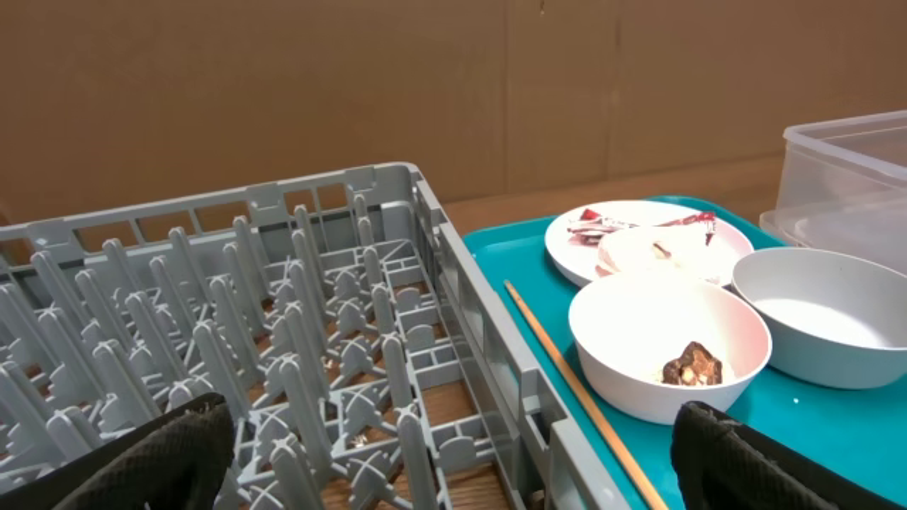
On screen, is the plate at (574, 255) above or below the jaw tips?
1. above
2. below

1.

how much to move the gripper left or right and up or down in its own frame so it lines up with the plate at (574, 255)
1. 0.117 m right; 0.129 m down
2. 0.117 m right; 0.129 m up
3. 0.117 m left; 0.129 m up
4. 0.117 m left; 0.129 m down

1.

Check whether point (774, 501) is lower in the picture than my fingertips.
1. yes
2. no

1.

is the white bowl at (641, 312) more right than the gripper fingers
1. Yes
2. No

1.

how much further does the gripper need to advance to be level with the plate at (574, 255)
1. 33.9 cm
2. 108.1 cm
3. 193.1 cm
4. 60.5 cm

1.

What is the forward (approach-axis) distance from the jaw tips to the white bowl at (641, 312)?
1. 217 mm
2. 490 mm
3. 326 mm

1.

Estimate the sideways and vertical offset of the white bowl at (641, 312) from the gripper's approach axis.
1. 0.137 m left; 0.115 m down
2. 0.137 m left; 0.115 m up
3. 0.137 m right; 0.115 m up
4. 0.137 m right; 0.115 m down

4.

